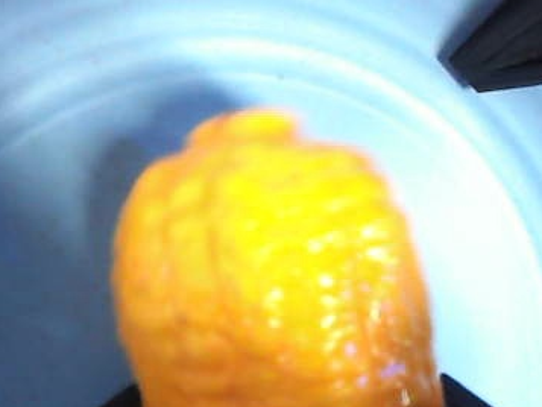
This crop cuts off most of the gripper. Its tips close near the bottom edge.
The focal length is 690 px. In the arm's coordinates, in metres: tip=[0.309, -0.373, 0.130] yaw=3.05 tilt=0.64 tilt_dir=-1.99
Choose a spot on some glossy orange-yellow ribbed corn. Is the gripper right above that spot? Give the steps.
Glossy orange-yellow ribbed corn: pixel (269, 284)
Going straight down, the gripper lands at: (301, 397)
Gap right in the image ≈ -0.010 m
Gap up in the image ≈ 0.015 m
Image right, in the arm's axes = (cos(yaw), sin(yaw)) = (cos(3.05), sin(3.05)) = (-0.996, 0.091)
Image up, in the arm's axes = (-sin(yaw), cos(yaw)) = (-0.091, -0.996)
Move = gap right · image right + gap up · image up = -0.010 · (-0.996, 0.091) + 0.015 · (-0.091, -0.996) = (0.009, -0.016) m
Goal = tip + move = (0.309, -0.373) + (0.009, -0.016) = (0.318, -0.389) m
Length of the move = √(0.009² + (-0.016)²) = 0.018 m
Lined up (within 0.02 m)? 0.018 < 0.02, so yes
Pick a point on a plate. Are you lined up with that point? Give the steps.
Plate: pixel (22, 37)
Going straight down, the gripper lands at: (301, 397)
Gap right in the image ≈ -0.052 m
Gap up in the image ≈ 0.066 m
Image right, in the arm's axes = (cos(yaw), sin(yaw)) = (cos(3.05), sin(3.05)) = (-0.996, 0.091)
Image up, in the arm's axes = (-sin(yaw), cos(yaw)) = (-0.091, -0.996)
Move = gap right · image right + gap up · image up = -0.052 · (-0.996, 0.091) + 0.066 · (-0.091, -0.996) = (0.046, -0.070) m
Goal = tip + move = (0.309, -0.373) + (0.046, -0.070) = (0.355, -0.443) m
Length of the move = √(0.046² + (-0.070)²) = 0.084 m
Lined up (within 0.02 m)? 0.084 ≥ 0.02, so no
